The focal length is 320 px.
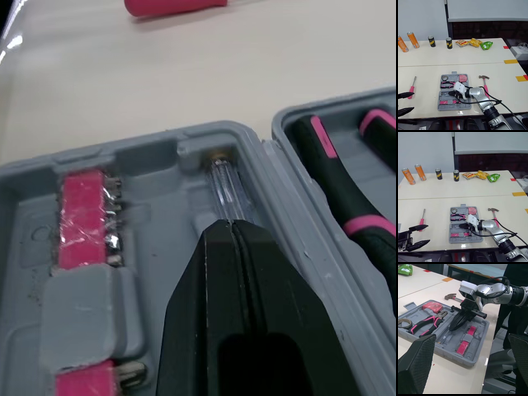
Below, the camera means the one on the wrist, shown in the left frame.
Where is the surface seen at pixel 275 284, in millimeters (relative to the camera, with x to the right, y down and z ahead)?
(16, 18, 67)

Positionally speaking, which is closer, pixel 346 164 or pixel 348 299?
pixel 348 299

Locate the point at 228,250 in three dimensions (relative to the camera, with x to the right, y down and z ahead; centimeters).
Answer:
(0.8, 1.3, 8.0)

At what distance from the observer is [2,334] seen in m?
0.108

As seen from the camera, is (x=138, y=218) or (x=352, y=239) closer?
(x=352, y=239)

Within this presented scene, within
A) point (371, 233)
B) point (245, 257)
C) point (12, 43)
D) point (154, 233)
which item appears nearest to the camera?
point (245, 257)

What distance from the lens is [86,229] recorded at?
118 millimetres

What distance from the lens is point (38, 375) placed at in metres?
0.098

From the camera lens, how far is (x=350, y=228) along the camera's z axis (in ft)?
0.361

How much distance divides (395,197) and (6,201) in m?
0.158

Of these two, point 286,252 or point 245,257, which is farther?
point 286,252

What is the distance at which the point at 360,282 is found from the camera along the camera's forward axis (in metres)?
0.097

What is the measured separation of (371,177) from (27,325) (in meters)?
0.140

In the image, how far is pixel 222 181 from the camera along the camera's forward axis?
0.134 meters

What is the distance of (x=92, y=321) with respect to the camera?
9.6 centimetres

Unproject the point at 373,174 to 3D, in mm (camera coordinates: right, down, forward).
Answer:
(73, -10, 131)

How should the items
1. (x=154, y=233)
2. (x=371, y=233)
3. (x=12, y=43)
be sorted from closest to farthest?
(x=371, y=233)
(x=154, y=233)
(x=12, y=43)

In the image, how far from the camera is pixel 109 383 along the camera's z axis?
3.45 inches

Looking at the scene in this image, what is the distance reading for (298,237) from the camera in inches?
4.12

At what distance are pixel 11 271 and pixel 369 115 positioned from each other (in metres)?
0.164

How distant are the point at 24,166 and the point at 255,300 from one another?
0.119 metres

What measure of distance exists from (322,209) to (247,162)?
0.034m
